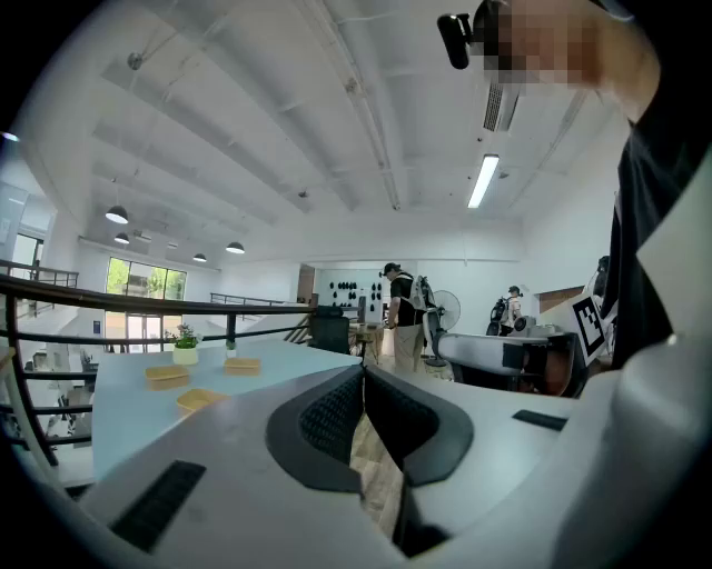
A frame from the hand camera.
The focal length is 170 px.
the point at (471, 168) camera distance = 87 in
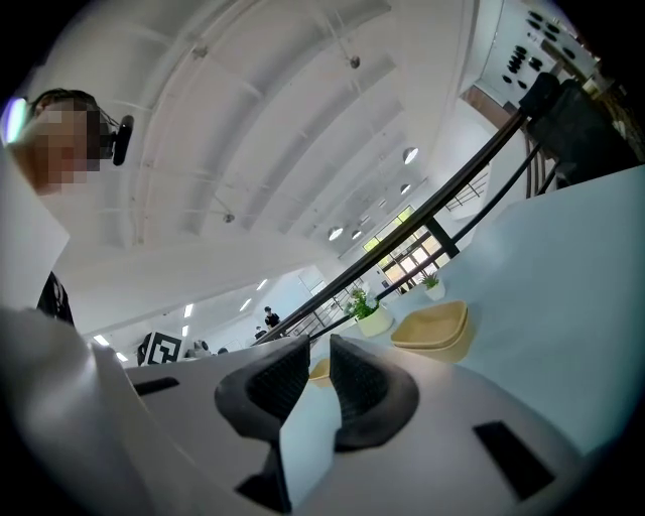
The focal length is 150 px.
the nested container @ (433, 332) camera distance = 11 in
